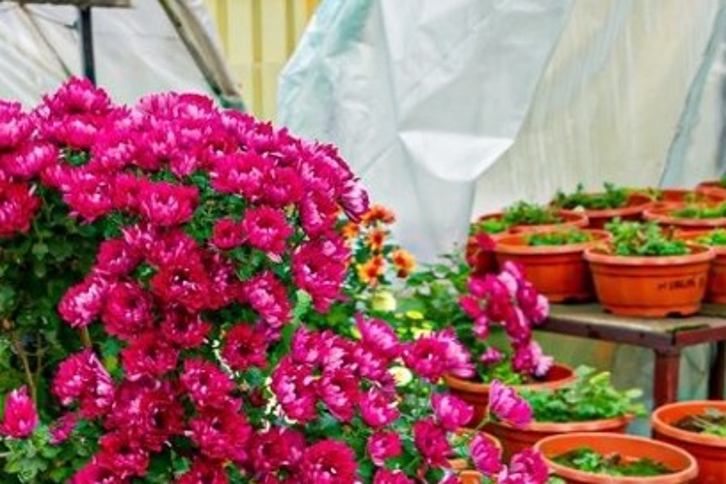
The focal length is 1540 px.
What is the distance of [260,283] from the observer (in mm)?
1939

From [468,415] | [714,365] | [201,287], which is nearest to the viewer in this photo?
[201,287]

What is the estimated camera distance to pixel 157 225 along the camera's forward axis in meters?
1.91

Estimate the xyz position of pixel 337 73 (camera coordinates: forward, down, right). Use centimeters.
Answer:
(470, -51, -8)

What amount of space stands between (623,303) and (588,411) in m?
0.40

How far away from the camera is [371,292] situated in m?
3.74

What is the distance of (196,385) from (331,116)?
9.58ft

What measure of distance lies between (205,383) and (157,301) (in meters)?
0.13

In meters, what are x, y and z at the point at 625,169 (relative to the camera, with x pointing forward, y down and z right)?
(5.67, -0.26, 0.95)

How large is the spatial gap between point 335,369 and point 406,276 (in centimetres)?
206

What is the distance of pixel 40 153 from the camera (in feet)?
6.61

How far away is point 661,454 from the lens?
3.77m

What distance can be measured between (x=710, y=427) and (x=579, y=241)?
2.41ft

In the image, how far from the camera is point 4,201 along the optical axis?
1996 mm

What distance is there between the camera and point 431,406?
2510mm

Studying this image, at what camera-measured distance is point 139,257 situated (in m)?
1.92

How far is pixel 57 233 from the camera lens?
206cm

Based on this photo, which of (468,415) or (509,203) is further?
(509,203)

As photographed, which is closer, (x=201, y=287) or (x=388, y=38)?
(x=201, y=287)

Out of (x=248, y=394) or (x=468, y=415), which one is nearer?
(x=248, y=394)

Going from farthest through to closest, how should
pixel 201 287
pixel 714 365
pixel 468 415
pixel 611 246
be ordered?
pixel 714 365 > pixel 611 246 > pixel 468 415 > pixel 201 287

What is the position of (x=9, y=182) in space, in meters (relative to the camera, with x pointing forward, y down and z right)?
(2.01, -0.08, -0.47)

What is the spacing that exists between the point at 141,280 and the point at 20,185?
226 millimetres
